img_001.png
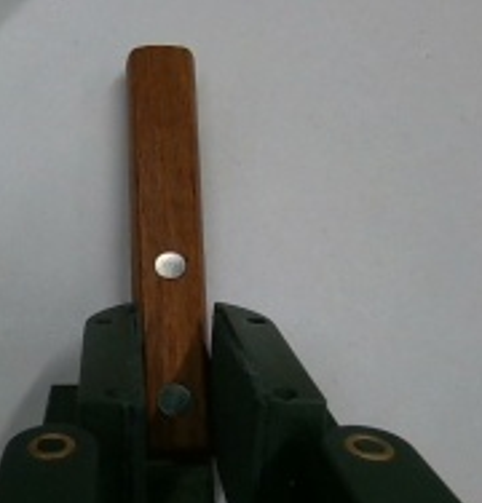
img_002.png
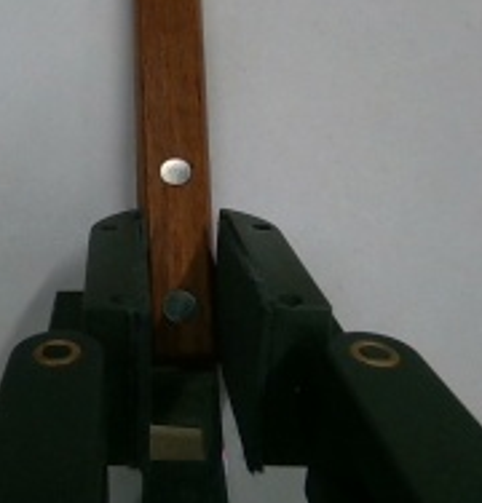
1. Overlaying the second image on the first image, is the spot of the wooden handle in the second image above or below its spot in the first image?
above
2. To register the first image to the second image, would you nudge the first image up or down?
up
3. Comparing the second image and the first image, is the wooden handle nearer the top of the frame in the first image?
no
